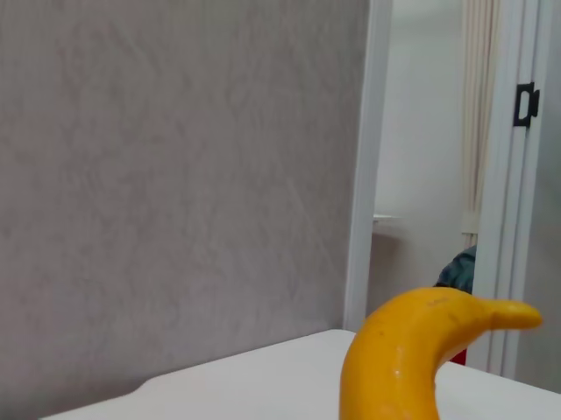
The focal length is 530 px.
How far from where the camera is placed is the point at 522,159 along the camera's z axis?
4.185ft

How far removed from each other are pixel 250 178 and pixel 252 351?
0.821 feet

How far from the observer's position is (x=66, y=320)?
58.0 cm

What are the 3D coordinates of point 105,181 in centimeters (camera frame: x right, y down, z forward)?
(-18.4, -3.4, 58.4)

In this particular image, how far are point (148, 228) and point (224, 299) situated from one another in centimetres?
16.2

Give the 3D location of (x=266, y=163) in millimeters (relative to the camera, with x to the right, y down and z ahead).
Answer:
(-12, -70, 751)

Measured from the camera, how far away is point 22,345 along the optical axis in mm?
557

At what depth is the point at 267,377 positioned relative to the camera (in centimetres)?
67.3

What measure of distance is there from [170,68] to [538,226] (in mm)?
1017

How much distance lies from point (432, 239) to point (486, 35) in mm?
818

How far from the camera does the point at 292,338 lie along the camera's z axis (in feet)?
2.741

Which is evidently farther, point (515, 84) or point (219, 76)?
point (515, 84)

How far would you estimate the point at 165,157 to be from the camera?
0.632m

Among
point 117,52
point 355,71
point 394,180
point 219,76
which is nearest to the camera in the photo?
point 117,52

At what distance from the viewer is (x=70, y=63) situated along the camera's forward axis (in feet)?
1.785

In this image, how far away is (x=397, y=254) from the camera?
7.635 feet

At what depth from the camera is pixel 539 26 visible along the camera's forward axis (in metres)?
1.248

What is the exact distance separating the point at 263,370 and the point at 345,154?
1.237 ft

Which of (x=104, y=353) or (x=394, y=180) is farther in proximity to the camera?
(x=394, y=180)

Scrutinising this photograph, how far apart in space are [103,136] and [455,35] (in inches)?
76.26

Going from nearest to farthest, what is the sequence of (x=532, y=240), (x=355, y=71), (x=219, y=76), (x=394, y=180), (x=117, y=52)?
(x=117, y=52) → (x=219, y=76) → (x=355, y=71) → (x=532, y=240) → (x=394, y=180)

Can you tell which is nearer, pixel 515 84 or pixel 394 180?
pixel 515 84

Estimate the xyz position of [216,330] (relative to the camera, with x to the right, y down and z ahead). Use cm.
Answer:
(-7.9, 16.0, 72.4)
